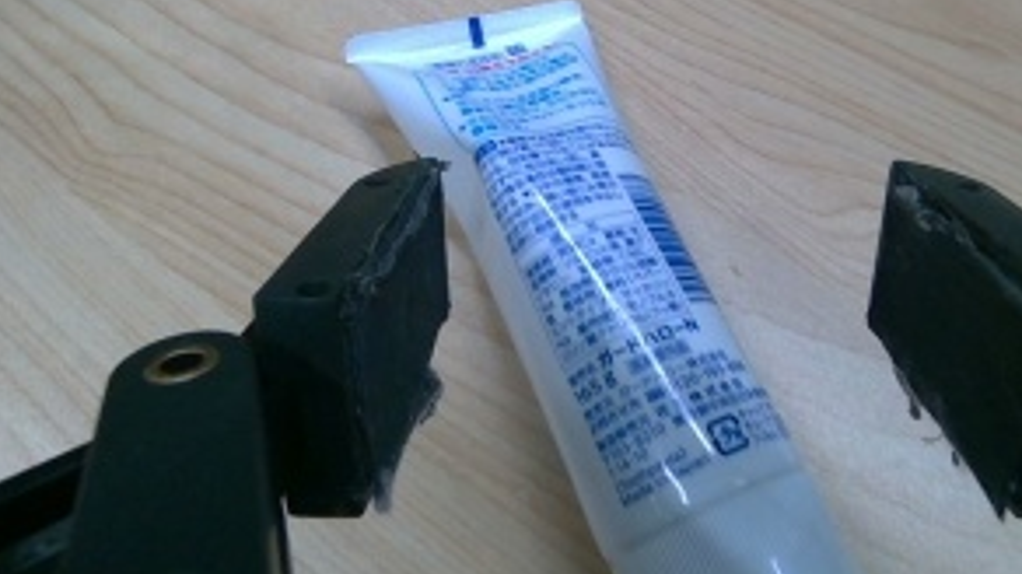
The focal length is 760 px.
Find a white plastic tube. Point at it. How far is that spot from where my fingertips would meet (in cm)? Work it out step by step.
Where the fingertips would meet: at (660, 233), depth ≈ 11.2 cm
White plastic tube: at (603, 295), depth ≈ 13.8 cm
Ahead = object depth − fingertip depth = 13.8 − 11.2 = 2.6 cm
Right of the fingertips ≈ -0.8 cm
Down from the fingertips ≈ 1.3 cm
Straight-line distance = √(ahead² + right² + down²) = √(2.6² + (-0.8)² + 1.3²) = 3.0 cm
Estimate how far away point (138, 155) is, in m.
0.182
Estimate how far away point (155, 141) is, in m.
0.184
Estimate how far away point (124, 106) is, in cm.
18.7
